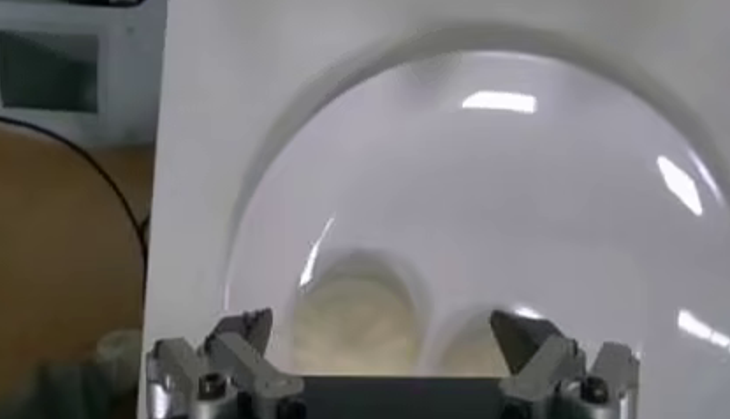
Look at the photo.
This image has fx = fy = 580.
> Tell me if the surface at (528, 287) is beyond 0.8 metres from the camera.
No
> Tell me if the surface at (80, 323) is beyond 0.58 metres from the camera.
Yes
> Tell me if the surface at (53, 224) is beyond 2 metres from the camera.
No
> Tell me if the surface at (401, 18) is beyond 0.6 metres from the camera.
No
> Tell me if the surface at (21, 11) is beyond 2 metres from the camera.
No
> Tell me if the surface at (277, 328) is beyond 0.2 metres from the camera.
Yes
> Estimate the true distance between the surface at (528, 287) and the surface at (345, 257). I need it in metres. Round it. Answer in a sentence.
Between the surface at (528, 287) and the surface at (345, 257), the distance is 0.12 metres.
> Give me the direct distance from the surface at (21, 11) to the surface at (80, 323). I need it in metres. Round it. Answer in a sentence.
From the surface at (21, 11) to the surface at (80, 323) it is 0.62 metres.
